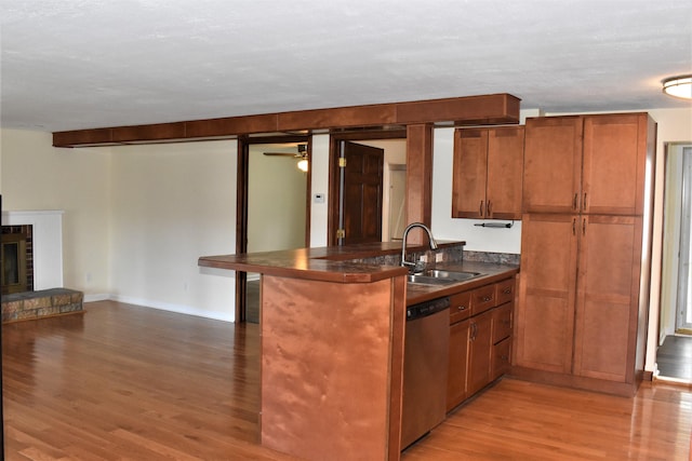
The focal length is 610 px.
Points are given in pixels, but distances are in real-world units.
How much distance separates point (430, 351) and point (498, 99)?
1.88 m

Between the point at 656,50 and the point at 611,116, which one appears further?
the point at 611,116

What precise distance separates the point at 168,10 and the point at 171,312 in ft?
17.6

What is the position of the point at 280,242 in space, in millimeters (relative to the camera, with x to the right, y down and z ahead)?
(-1080, 196, 10086)

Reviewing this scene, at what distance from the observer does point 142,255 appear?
7820 millimetres

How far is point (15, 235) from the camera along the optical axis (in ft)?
23.1

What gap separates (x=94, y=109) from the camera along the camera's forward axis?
5.44 metres

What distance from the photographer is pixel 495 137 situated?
4961 mm

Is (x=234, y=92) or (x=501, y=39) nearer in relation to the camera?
(x=501, y=39)

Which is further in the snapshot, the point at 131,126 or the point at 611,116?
the point at 131,126

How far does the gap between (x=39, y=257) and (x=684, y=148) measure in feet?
23.9

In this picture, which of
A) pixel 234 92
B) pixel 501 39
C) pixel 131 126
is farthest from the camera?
pixel 131 126

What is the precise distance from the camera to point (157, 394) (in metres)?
4.27

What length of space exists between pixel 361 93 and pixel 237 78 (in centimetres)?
92

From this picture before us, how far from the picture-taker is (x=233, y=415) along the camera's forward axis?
12.8 ft

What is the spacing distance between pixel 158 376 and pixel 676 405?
379cm

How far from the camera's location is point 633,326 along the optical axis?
174 inches

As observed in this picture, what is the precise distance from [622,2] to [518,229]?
305 cm

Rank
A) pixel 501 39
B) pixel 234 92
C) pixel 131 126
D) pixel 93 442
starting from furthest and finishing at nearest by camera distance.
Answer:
1. pixel 131 126
2. pixel 234 92
3. pixel 93 442
4. pixel 501 39

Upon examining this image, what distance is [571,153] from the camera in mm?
4578

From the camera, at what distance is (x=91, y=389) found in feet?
14.3

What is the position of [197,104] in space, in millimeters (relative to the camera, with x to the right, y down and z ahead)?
(-1217, -1035, 5000)

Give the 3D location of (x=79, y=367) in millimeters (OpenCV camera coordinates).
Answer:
(-2127, 1096, 4875)
